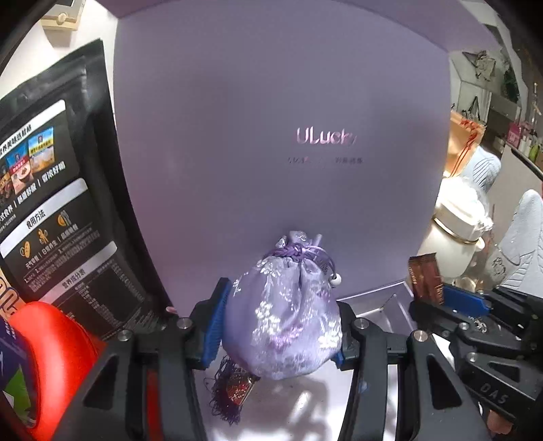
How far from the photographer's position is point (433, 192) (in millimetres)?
127

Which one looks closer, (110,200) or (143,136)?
(143,136)

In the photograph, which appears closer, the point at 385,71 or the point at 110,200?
the point at 385,71

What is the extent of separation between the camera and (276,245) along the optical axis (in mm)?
122

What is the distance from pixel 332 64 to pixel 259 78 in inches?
1.45

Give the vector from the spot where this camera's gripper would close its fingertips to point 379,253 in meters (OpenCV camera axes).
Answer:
(0.087, -0.016, 0.019)

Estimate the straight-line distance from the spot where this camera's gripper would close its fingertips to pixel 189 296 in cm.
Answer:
6.2

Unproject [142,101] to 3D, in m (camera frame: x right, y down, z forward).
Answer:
(-0.060, -0.060, 0.071)

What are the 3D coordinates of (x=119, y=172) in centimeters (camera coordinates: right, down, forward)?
(-9.5, -3.6, 10.3)

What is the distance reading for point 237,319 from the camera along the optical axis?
8.2cm

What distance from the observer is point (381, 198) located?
0.399ft

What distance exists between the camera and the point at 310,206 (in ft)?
0.38

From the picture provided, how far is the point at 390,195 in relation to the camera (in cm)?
12.1

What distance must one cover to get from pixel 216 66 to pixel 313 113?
5.1cm

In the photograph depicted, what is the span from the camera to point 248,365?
2.61 inches

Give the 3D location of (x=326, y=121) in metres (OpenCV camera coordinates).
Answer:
(0.028, -0.054, 0.091)

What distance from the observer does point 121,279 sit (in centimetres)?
12.5

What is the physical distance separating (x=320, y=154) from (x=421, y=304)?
121 mm

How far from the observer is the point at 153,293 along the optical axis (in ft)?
0.53

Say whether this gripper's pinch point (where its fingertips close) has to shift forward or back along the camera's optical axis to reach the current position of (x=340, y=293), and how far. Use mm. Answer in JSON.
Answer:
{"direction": "forward", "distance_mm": 38}

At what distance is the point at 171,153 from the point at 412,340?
0.14 metres

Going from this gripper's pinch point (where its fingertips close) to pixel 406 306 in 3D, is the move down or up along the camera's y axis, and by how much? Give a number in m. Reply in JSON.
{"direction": "down", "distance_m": 0.046}

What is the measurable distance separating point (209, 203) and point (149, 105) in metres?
0.06

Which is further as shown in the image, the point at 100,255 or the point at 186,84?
the point at 100,255

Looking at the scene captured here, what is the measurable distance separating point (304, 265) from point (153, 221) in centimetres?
8.6
